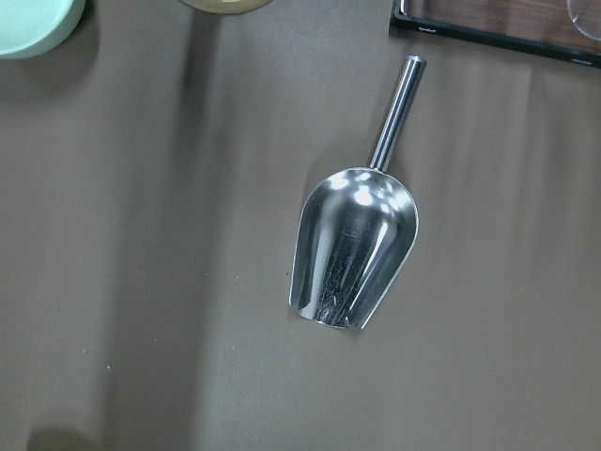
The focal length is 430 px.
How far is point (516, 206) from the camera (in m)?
0.405
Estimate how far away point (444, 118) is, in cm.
40.0
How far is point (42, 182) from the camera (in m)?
0.386
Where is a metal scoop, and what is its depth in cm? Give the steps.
Position in the image: (357, 249)
Edges: (335, 174), (417, 215)
Apparent size = √((417 − 335)² + (215 − 174)²) = 92 px
True size ≈ 7.6 cm
Distance = focal length × true size ÷ apparent size = 430 × 7.6 ÷ 92 = 35.5 cm
